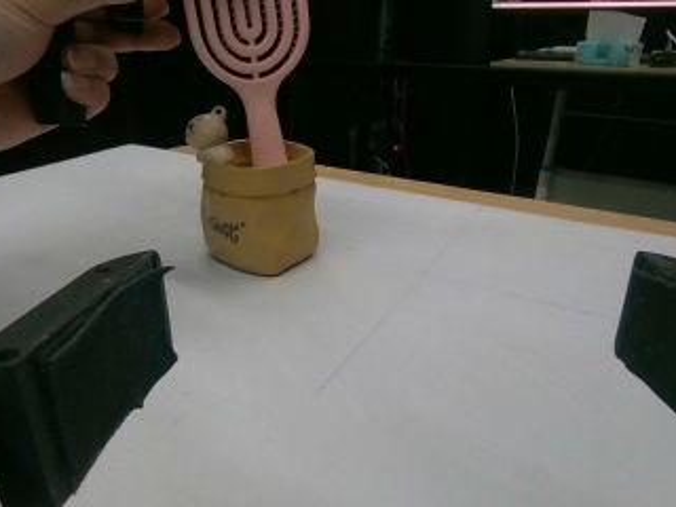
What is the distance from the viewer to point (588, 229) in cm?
37.0

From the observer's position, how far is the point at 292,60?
0.916 feet

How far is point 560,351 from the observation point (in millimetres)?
232

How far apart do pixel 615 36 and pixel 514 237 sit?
1.051 metres

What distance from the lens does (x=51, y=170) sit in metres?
0.552

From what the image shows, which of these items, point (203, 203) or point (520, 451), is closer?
point (520, 451)

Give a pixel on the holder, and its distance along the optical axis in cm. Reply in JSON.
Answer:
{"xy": [258, 205], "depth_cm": 29.0}

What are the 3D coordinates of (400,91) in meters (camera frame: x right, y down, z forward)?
(0.269, -0.693, 1.957)

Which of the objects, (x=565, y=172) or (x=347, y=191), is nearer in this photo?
(x=347, y=191)

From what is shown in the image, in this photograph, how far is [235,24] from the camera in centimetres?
27.3

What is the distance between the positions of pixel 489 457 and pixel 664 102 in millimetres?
1599

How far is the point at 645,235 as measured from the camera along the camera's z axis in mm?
355

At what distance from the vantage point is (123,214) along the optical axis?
0.425m

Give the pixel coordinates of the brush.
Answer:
[250, 43]

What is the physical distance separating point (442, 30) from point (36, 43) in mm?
1585

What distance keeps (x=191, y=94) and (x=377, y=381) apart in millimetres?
1394

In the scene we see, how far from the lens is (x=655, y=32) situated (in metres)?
1.336

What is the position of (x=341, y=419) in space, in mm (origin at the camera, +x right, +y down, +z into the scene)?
(2, 72, 198)

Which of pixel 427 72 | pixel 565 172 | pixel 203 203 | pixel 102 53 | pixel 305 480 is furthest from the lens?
pixel 565 172
